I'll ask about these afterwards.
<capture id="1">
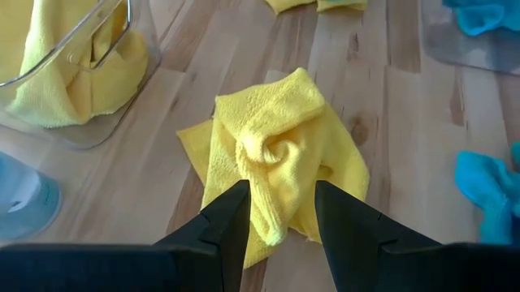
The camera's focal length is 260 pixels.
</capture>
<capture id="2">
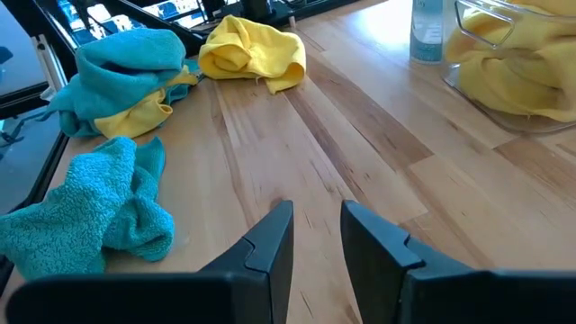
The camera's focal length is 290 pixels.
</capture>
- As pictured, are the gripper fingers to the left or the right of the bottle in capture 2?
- Left
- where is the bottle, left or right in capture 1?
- Left
